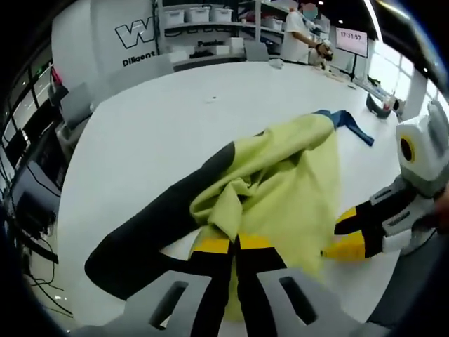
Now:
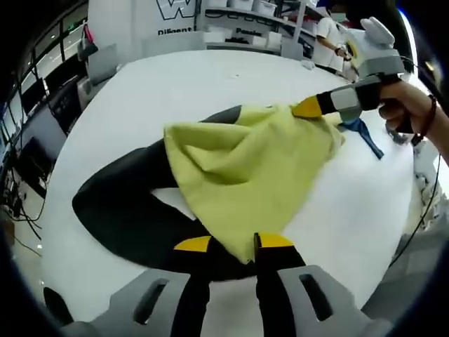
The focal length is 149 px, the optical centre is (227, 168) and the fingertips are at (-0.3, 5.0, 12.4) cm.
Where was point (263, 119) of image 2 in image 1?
[260, 150]
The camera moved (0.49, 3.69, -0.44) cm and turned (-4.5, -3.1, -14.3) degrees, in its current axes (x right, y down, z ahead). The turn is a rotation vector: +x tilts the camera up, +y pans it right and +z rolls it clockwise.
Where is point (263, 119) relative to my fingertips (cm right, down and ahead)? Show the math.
Same point in image 1: (260, 150)
Lens distortion: too large to triangulate
Estimated depth: about 19.1 cm
Right of the camera: about 4.9 cm
Down from the camera: about -6.6 cm
Offset = (right, down, depth) - fingertips = (4.9, -6.6, 19.1) - (-0.3, 5.0, 12.4) = (5.2, -11.6, 6.7) cm
Between the fingers? no
